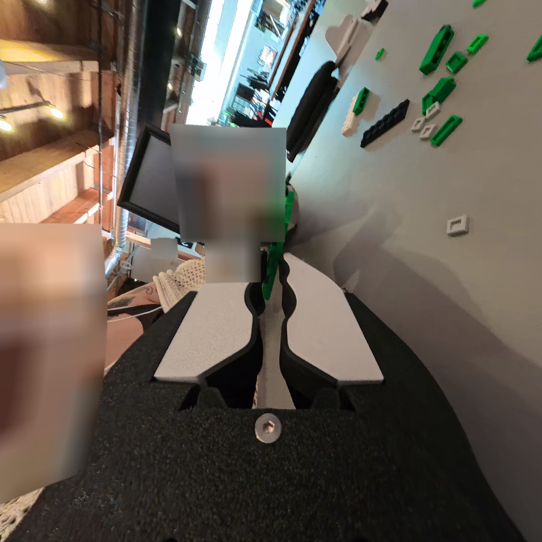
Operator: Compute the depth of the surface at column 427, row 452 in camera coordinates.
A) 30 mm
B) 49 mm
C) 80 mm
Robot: B)
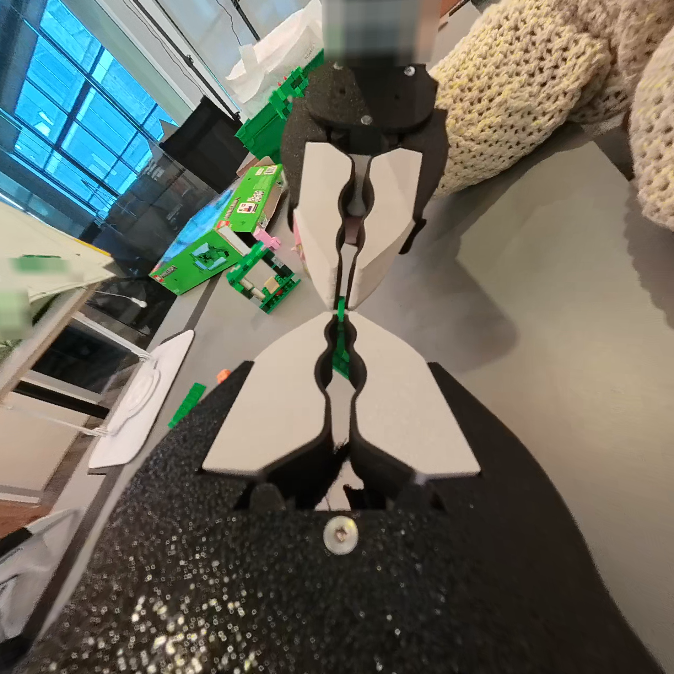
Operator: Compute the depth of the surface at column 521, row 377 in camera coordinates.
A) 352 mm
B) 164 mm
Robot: B)
